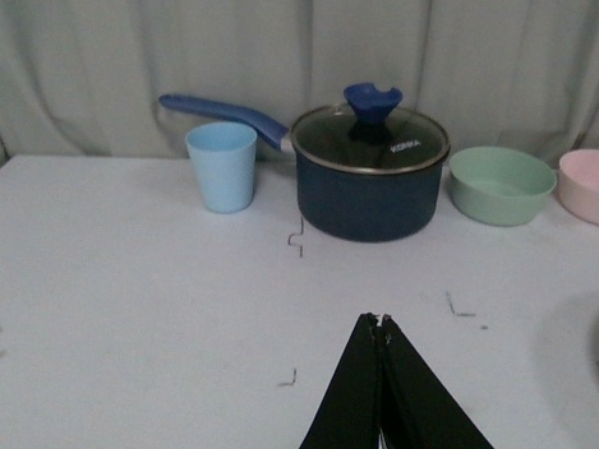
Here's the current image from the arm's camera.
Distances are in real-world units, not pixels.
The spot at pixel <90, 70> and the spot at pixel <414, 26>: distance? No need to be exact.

37 cm

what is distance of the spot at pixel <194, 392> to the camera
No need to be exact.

39 cm

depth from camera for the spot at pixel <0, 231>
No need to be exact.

57 cm

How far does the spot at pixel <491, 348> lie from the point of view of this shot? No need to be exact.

42 cm

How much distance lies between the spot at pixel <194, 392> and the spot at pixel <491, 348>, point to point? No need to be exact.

24 cm

